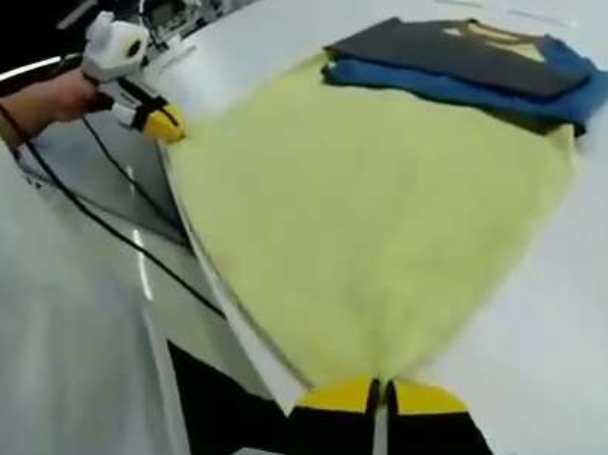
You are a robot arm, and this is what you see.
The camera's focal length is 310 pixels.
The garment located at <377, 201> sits 0.18 m from the camera.
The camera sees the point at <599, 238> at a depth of 0.11 m.
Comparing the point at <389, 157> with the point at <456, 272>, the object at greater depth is the point at <389, 157>.
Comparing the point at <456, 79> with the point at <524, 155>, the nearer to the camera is the point at <524, 155>.
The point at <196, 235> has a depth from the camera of 0.23 m.
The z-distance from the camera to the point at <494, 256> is 0.13 m.
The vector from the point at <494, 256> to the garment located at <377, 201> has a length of 0.08 m.
